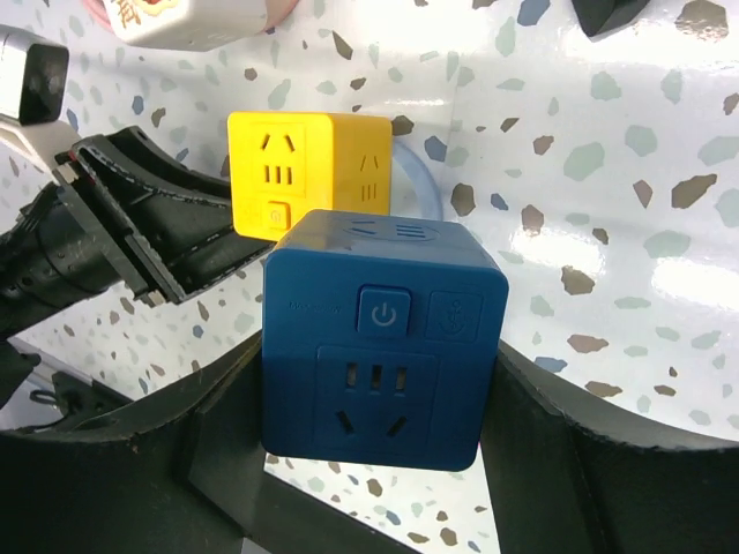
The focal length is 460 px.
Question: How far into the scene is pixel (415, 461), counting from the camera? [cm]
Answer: 12 cm

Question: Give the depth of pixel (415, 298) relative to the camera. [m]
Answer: 0.11 m

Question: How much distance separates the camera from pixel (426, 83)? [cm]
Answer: 25 cm

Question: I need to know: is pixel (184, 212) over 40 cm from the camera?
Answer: No

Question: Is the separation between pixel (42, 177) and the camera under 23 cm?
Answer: No

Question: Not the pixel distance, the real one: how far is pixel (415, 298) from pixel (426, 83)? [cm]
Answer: 18 cm

